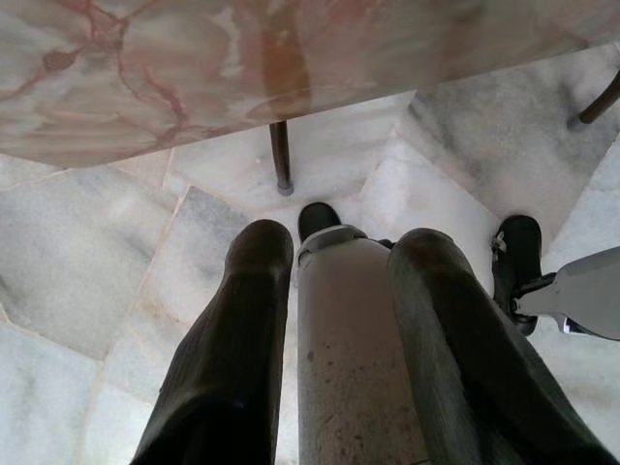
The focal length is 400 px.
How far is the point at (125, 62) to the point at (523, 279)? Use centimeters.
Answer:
Best guess: 55 cm.
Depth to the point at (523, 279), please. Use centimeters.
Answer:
Roughly 55 cm from the viewpoint.
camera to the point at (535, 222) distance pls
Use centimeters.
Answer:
It's roughly 61 cm from the lens.
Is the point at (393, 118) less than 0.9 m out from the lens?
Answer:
Yes.
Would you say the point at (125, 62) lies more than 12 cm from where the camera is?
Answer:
Yes.
